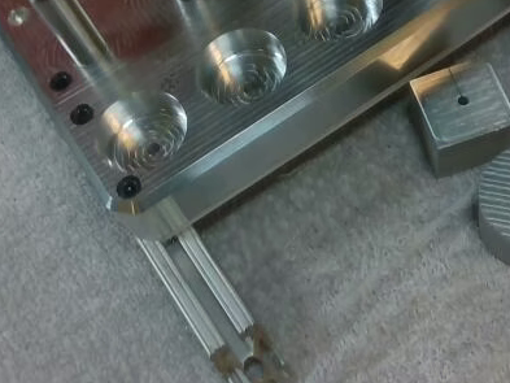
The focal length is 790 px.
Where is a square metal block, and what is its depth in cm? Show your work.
Pixel: (465, 117)
Edges: (449, 67), (481, 162)
Size in the image = sqrt((481 - 449)^2 + (162 - 67)^2) = 100 px
True size: about 4.6 cm
Depth = focal length * true size / size in the image = 790 * 4.6 / 100 = 36.3 cm
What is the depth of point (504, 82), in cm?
39.4
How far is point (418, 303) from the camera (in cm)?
35.1
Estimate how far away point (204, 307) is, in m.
0.340
